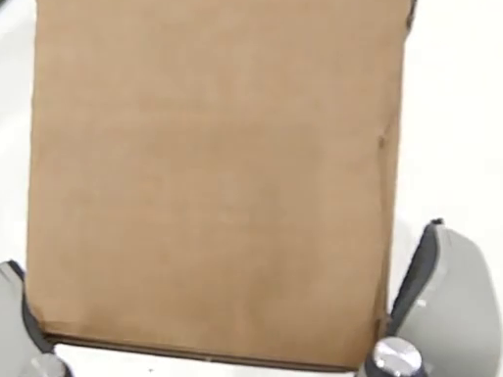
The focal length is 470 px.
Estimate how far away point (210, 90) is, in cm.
9.3
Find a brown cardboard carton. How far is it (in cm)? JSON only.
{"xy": [216, 122], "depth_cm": 9.3}
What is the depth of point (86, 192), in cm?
9.8
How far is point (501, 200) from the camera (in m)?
0.232
